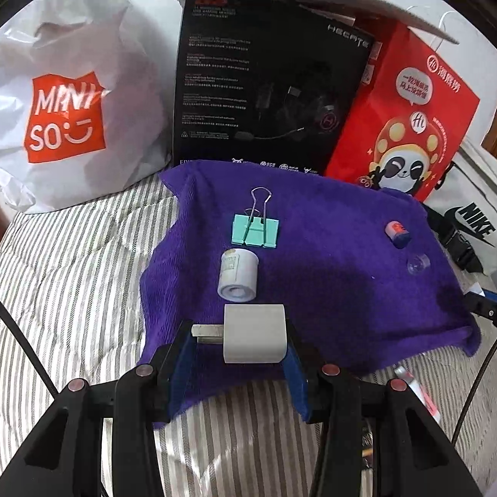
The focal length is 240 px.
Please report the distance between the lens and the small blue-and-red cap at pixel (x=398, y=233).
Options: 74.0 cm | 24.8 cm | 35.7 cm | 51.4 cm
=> 24.8 cm
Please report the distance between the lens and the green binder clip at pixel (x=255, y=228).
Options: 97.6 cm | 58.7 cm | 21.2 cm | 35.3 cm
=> 21.2 cm
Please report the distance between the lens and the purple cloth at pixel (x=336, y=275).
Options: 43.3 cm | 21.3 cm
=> 21.3 cm
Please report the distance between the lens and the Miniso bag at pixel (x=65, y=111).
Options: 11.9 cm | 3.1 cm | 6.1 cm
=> 11.9 cm
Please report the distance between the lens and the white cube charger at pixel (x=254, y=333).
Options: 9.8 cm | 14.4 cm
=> 9.8 cm
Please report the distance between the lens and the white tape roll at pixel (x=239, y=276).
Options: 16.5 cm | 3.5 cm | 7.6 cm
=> 16.5 cm
